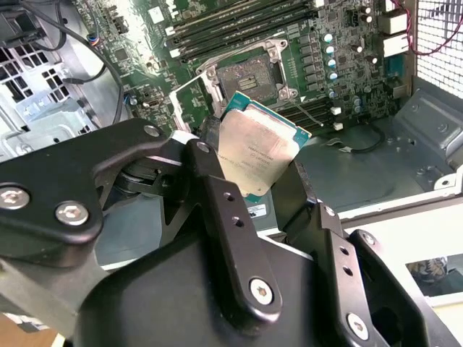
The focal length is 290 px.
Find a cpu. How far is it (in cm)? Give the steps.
Location: (257, 155)
Edges: (218, 128), (284, 169)
Span in the image = sqrt((284 - 218)**2 + (169 - 128)**2) = 78 px
Physical span ~ 4.1 cm
Depth = focal length * physical span / span in the image = 290 * 4.1 / 78 = 15.2 cm
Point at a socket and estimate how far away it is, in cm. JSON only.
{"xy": [246, 76], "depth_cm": 31.8}
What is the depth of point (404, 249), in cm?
26.0
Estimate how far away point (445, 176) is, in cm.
21.6
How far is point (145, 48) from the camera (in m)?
0.306
